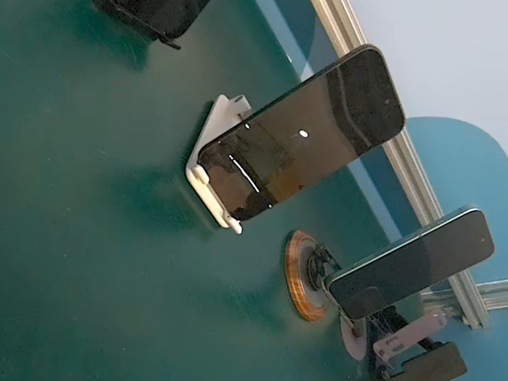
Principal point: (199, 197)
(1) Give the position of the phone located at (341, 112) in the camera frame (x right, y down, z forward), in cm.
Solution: 10.5, -8.8, 34.2
